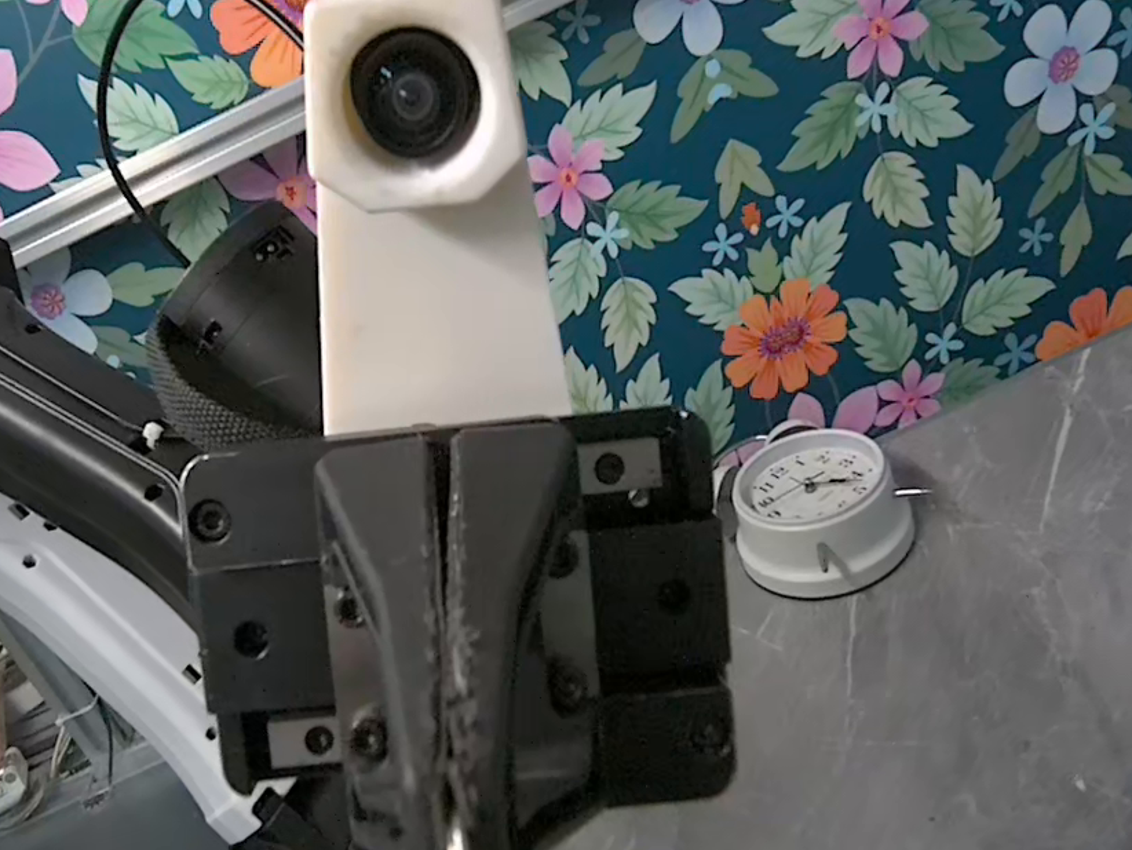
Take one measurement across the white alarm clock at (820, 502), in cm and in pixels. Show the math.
Physical size: about 11.6 cm
Edges: (809, 430), (835, 596)
Apparent size = sqrt((835 - 809)^2 + (596 - 430)^2) = 168 px
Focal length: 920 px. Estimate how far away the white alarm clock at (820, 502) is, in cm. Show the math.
Depth = focal length * physical size / apparent size = 920 * 11.6 / 168 = 63.5 cm
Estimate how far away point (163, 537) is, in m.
0.317
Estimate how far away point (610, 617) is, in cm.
18.0
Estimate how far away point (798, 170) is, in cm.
70.9
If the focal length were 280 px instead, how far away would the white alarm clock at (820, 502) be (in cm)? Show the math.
Depth = focal length * physical size / apparent size = 280 * 11.6 / 168 = 19.3 cm
